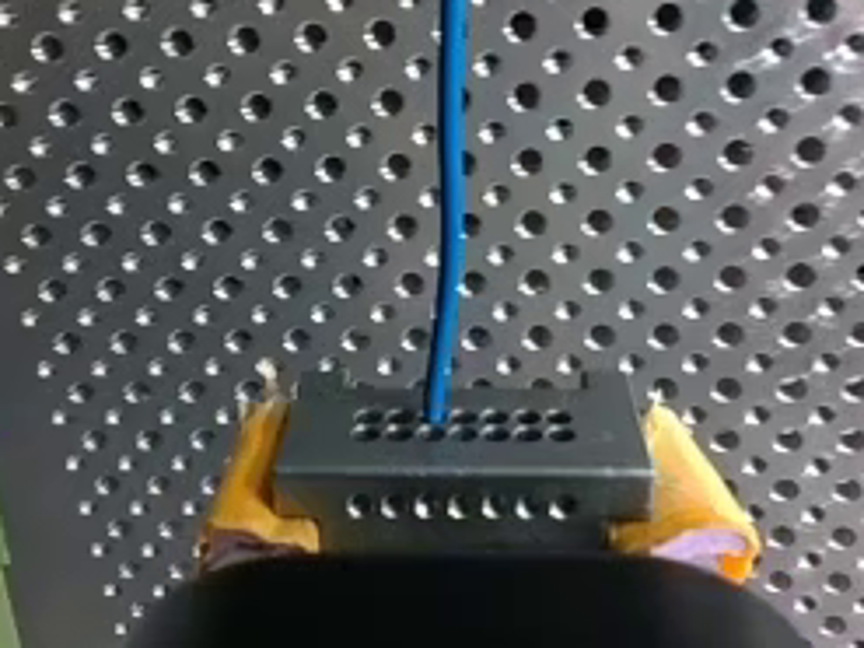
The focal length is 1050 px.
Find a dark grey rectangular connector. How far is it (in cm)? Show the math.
Position in the image: (519, 478)
Edges: (278, 460), (648, 460)
Span in pixels = 648 - 278 = 370 px
Actual span ≈ 4.1 cm
Distance = focal length * actual span / span in pixels = 1050 * 4.1 / 370 = 11.6 cm
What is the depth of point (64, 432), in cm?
38.0
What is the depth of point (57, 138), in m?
0.326
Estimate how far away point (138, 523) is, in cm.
39.6
